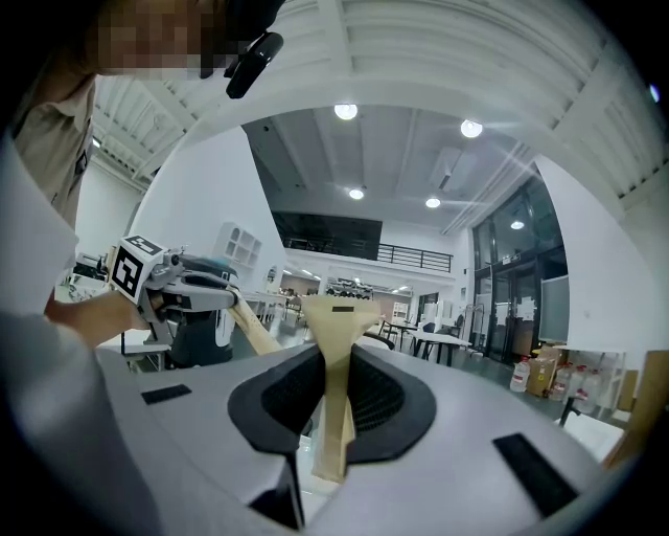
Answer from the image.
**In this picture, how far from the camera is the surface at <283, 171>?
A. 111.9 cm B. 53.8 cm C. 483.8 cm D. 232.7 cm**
C

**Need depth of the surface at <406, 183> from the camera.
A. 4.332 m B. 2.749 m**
A

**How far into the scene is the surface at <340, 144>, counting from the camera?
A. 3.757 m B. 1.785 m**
A

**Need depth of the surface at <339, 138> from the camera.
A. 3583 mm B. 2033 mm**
A

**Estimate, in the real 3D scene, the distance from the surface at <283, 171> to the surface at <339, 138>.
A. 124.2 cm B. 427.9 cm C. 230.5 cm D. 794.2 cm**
C

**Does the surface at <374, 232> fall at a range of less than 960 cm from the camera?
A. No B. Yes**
B

